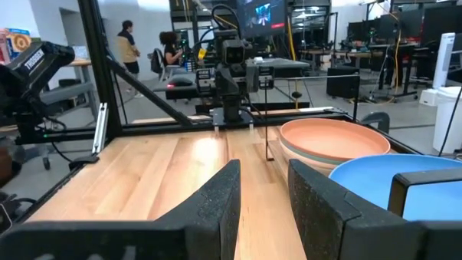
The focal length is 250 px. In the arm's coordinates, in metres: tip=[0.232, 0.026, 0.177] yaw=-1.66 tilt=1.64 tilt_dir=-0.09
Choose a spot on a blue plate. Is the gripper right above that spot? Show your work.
Blue plate: at (455, 200)
Going straight down, the gripper lands: below the picture
Gap right in the picture ≈ 0.229 m
Gap up in the picture ≈ 0.150 m
Picture right, in the arm's axes = (cos(yaw), sin(yaw)) = (cos(-1.66), sin(-1.66)) = (-0.089, -0.996)
Picture up, in the arm's axes = (-sin(yaw), cos(yaw)) = (0.996, -0.089)
Move = gap right × picture right + gap up × picture up = 0.229 × (-0.089, -0.996) + 0.150 × (0.996, -0.089) = (0.129, -0.241) m
Target = tip + move = (0.232, 0.026) + (0.129, -0.241) = (0.361, -0.215) m
Length of the move = √(0.129² + (-0.241)²) = 0.273 m
Lined up (within 0.02 m)? 0.273 ≥ 0.02, so no
